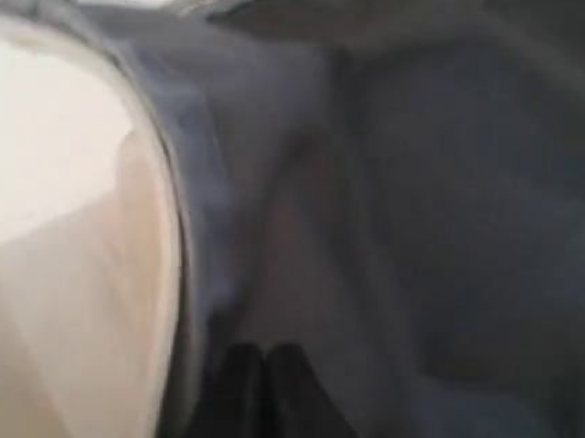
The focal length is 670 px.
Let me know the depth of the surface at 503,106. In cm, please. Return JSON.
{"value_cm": 27.5}
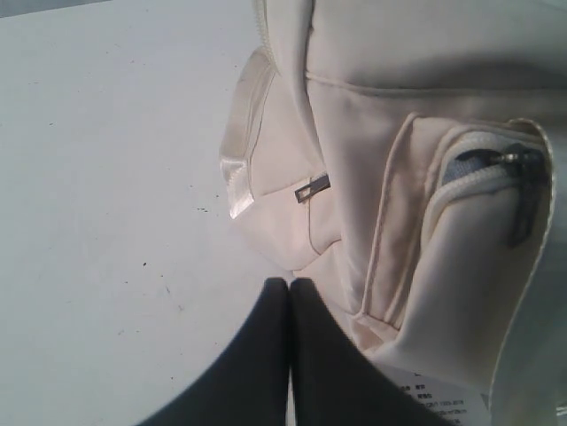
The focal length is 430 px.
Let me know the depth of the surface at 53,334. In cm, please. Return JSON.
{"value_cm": 25.6}
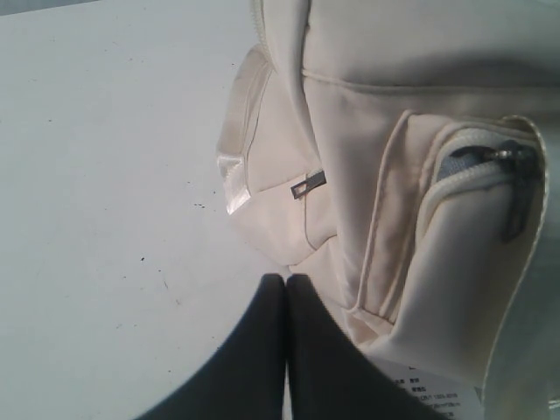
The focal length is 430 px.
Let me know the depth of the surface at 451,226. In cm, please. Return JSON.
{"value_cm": 13.2}
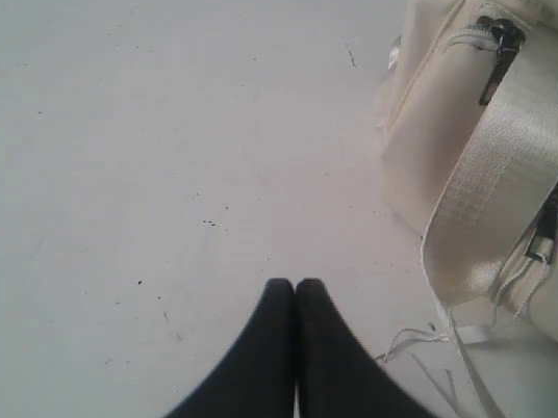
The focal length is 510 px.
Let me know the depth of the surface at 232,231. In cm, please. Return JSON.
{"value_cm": 31.9}
